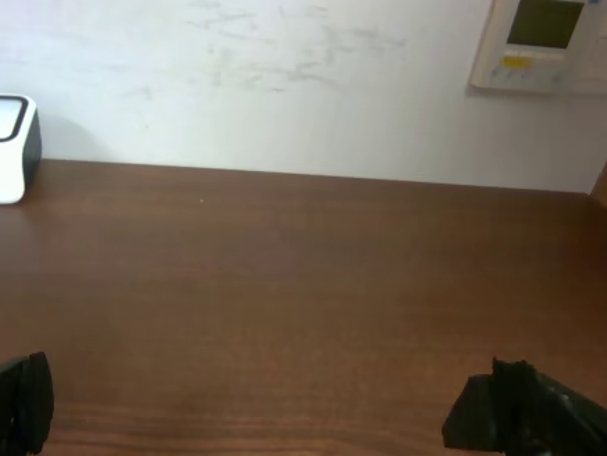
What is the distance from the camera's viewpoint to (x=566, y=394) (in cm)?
8.1

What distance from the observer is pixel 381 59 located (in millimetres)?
579

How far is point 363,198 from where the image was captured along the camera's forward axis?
0.605 metres

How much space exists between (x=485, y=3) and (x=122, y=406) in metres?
0.585

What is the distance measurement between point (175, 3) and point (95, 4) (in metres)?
0.094

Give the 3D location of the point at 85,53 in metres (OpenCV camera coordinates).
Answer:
(-0.267, -0.214, 0.524)

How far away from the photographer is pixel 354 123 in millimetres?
617

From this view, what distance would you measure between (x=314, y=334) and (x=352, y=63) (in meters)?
0.368

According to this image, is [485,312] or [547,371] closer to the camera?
[547,371]

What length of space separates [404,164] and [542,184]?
218 mm

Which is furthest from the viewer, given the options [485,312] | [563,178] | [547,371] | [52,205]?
[563,178]

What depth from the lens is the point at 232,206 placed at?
0.531 metres

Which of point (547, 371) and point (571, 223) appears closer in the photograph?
point (547, 371)

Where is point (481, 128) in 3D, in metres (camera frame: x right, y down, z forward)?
(0.244, -0.138, 0.646)

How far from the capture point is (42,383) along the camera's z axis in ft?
0.305

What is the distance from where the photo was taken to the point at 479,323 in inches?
16.02

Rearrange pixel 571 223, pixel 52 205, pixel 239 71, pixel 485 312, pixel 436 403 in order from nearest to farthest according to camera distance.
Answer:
1. pixel 436 403
2. pixel 485 312
3. pixel 52 205
4. pixel 239 71
5. pixel 571 223

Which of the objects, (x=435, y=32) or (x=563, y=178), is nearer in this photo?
(x=435, y=32)

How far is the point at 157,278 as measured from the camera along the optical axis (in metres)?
0.393

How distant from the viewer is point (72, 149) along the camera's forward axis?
58.0 cm

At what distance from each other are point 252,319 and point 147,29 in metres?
0.379

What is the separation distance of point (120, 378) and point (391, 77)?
48.2 centimetres

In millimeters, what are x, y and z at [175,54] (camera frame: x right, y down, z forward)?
(-159, -214, 541)
